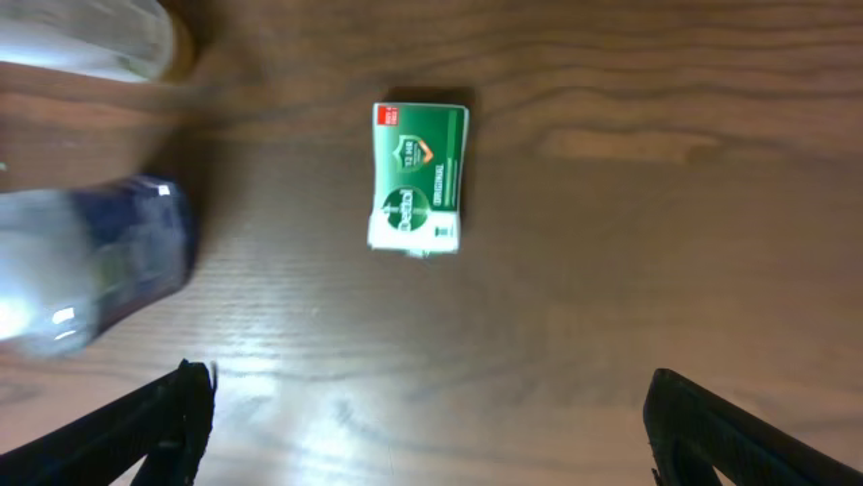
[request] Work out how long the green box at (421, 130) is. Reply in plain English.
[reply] About 8.8 centimeters, I think.
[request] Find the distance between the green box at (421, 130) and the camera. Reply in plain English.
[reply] About 25.2 centimeters from the camera.
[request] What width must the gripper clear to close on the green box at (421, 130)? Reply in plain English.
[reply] 5.0 centimeters wide.
